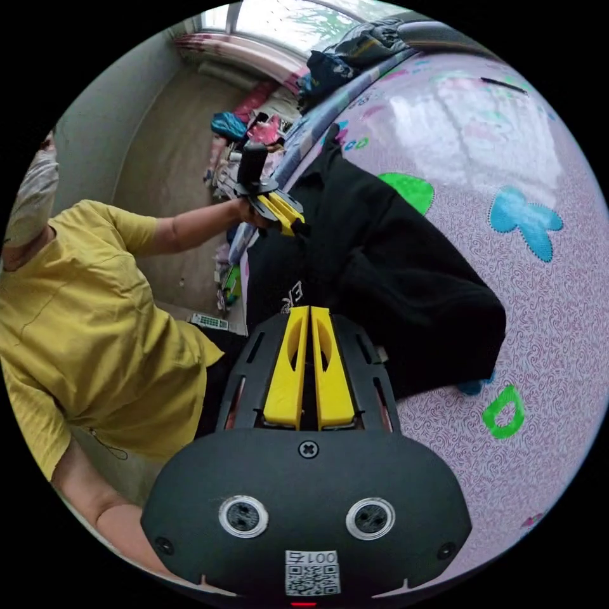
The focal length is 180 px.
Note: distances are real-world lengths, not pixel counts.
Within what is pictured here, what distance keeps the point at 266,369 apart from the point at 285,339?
2.1 cm

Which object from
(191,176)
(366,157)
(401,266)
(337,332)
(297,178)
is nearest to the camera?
(337,332)

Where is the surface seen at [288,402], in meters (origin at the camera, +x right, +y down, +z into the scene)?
(-0.007, 0.035, 0.064)

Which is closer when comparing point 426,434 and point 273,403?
point 273,403

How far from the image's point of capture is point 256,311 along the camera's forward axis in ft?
1.599

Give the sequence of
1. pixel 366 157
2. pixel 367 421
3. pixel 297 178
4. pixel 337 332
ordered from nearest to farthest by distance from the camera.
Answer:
1. pixel 367 421
2. pixel 337 332
3. pixel 366 157
4. pixel 297 178

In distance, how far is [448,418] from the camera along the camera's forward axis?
117 mm

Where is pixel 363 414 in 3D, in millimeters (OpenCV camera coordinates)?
(21, 39, 59)

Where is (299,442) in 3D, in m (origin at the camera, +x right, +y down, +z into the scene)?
(-0.002, 0.040, 0.046)

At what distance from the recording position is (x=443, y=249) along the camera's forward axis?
0.500 feet

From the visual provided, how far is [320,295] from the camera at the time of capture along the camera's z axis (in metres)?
0.289

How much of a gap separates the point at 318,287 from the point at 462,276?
21.1cm

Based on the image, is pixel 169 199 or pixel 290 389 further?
pixel 169 199

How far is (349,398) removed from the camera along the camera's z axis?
0.065 m

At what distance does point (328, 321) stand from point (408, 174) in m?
0.273

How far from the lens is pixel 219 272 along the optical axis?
277.4 centimetres

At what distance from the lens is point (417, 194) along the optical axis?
7.23 inches

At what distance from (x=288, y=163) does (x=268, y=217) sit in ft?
1.914

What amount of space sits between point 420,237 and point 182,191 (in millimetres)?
2948

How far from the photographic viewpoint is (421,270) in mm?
171

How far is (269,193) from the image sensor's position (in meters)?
0.281

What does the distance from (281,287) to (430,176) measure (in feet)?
1.168
